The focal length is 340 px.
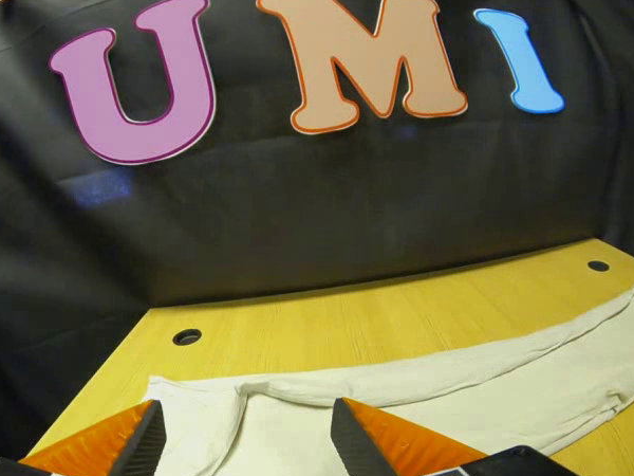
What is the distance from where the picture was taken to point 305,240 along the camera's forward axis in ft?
1.918

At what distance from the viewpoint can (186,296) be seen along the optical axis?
1.967 feet

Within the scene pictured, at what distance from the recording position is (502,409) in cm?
25.7

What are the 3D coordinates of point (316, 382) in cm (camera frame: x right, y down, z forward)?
(0.6, 18.9, 36.2)

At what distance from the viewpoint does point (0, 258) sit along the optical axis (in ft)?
1.494

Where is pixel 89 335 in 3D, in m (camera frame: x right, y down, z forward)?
(-0.471, 0.233, 0.565)

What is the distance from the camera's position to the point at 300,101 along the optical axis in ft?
1.591

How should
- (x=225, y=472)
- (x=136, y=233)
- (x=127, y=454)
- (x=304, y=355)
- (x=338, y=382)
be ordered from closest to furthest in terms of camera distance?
(x=127, y=454) → (x=225, y=472) → (x=338, y=382) → (x=304, y=355) → (x=136, y=233)

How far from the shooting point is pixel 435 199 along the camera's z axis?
1.896 ft

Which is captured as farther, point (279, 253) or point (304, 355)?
point (279, 253)

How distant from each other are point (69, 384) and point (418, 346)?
760 millimetres

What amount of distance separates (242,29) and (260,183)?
0.291 metres

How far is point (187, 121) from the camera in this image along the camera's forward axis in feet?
1.535

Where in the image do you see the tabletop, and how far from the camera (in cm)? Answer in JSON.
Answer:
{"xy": [311, 333], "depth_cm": 49.2}

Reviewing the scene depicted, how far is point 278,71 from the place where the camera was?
0.461 meters

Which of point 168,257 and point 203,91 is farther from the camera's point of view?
point 168,257

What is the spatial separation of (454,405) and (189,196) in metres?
0.501

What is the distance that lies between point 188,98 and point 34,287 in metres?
0.518
